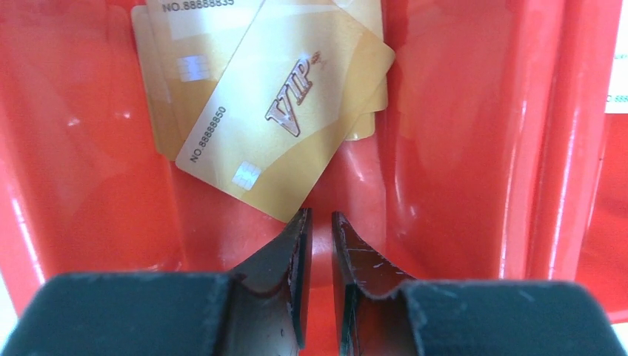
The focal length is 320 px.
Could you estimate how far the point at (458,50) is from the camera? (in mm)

Roughly 89 millimetres.

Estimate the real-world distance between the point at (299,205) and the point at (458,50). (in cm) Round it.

Roughly 8 centimetres.

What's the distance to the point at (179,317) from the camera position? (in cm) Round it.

Roughly 3 centimetres.

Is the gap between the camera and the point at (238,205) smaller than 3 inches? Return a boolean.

False

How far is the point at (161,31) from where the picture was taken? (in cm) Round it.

Roughly 11 centimetres.

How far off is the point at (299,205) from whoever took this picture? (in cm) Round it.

Roughly 13 centimetres.

